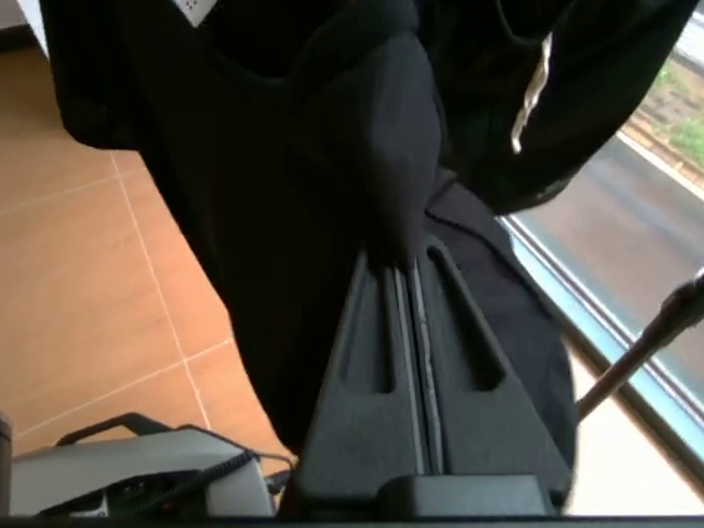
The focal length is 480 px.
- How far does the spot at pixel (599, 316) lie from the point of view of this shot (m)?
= 1.22
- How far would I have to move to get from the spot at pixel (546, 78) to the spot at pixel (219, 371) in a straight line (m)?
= 1.05
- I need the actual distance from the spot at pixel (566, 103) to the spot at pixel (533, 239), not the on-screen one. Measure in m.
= 0.89
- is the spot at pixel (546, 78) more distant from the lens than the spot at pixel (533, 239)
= no
